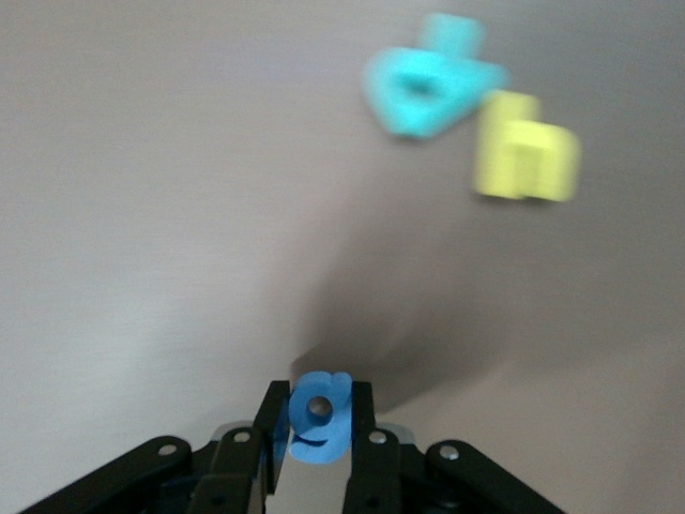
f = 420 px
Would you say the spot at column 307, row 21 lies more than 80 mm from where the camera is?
Yes.

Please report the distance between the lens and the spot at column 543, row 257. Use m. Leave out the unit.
0.146

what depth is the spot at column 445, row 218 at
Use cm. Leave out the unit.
14.6

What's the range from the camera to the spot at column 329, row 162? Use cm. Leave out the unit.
14.5

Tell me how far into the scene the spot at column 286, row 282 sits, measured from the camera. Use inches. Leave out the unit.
6.1

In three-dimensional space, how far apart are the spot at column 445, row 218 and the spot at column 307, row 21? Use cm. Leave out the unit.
8.1

